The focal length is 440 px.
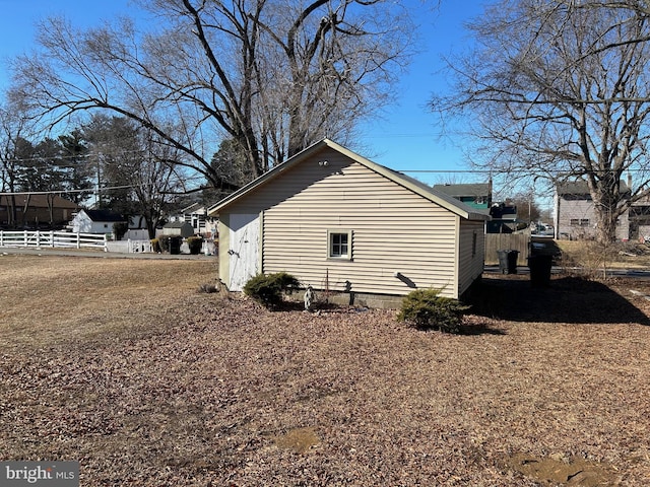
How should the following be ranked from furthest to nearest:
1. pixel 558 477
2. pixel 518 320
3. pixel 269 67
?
1. pixel 269 67
2. pixel 518 320
3. pixel 558 477

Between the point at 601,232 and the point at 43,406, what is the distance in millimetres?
20922

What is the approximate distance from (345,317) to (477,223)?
19.4 feet

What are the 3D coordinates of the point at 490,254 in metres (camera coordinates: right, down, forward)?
(8.68, 0.56, 22.94)

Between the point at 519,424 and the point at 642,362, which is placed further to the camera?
the point at 642,362

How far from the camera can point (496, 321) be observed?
32.1ft

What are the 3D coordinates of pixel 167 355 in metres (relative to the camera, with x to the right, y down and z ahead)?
(-2.52, 1.79, 6.95)

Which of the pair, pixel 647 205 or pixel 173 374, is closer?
pixel 173 374

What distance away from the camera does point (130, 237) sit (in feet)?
134

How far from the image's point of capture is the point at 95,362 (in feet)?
21.3

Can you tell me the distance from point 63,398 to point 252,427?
8.03 ft

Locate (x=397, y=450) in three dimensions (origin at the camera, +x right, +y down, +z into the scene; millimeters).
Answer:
(646, 1849, 3881)

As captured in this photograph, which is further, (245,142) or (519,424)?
(245,142)

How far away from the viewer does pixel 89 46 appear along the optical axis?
17000mm

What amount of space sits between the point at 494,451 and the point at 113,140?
21.2 meters

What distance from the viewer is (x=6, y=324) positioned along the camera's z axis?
915 centimetres

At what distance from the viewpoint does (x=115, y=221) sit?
5516 cm

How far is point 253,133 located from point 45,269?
34.7ft

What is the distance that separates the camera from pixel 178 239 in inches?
1065

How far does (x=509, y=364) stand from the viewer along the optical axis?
6.52m

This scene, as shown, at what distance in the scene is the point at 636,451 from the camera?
3824 mm

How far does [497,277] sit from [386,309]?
30.9 feet

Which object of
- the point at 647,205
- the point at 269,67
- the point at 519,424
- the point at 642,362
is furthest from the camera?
the point at 647,205
